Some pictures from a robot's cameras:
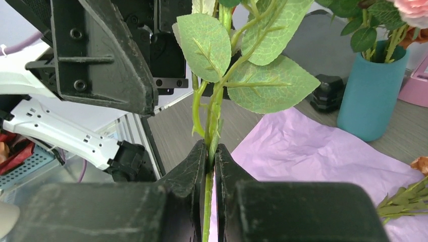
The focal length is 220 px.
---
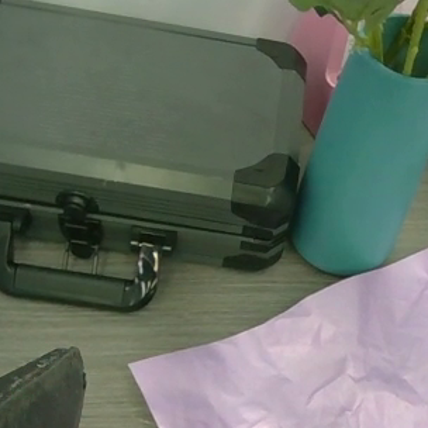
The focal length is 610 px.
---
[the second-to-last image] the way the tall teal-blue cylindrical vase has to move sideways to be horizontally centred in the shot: left.
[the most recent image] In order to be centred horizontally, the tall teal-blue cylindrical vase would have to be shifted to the left.
